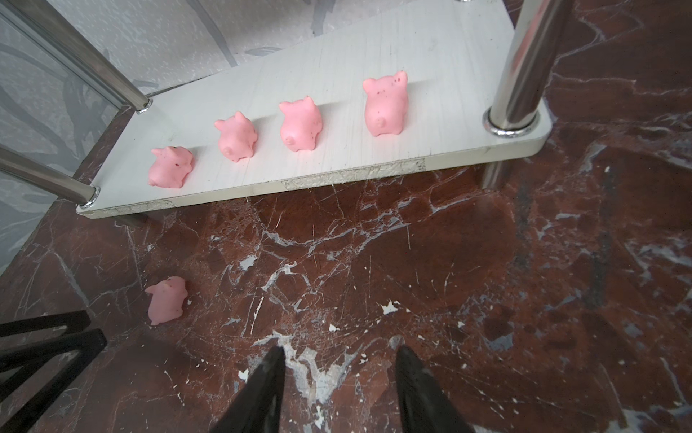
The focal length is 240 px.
Rotate the picture 90 degrees clockwise. Does the pink toy seen at (387, 96) end up below or above the small pink pig seen at (239, 134)? Below.
Would a rightward swipe starting at the pink toy seen at (387, 96), as seen by the camera, head toward the small pink pig seen at (239, 134)? No.
